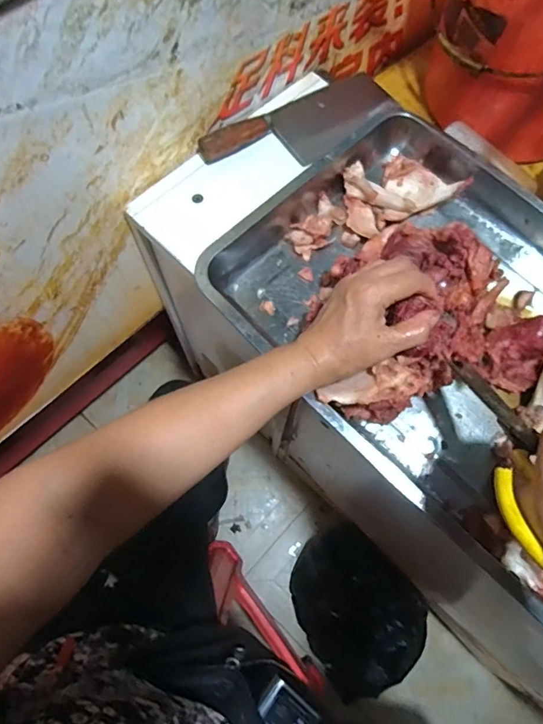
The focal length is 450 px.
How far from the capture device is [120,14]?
0.41 meters

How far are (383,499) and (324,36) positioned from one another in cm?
94.0

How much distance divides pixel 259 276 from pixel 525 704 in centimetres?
108.9

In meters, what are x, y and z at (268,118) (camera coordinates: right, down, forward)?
(-0.004, -0.327, 0.605)

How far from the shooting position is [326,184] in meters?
0.54

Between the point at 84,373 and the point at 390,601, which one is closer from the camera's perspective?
the point at 84,373

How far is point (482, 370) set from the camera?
1.362 feet

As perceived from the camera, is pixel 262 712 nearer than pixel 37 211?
Yes

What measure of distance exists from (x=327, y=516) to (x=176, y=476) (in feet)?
2.59

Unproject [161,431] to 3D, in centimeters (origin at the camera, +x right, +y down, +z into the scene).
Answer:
(-7.7, 4.9, 32.0)

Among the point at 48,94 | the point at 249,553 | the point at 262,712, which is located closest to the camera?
the point at 262,712

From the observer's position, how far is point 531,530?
252 millimetres

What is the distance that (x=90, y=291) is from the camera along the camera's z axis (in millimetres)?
647

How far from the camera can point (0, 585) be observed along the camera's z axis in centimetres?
23.8

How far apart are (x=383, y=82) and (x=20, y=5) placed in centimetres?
63.1

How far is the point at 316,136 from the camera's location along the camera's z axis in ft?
2.06

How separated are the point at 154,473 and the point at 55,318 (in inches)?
16.14

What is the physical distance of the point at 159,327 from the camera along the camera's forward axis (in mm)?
1114

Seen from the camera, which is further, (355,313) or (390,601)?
(390,601)

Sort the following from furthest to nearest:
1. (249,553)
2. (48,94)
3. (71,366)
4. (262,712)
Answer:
(249,553) > (71,366) > (48,94) > (262,712)

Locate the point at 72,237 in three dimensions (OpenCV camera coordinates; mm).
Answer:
(-241, -151, 554)

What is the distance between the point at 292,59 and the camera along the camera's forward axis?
0.62 metres

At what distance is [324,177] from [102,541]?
1.453ft
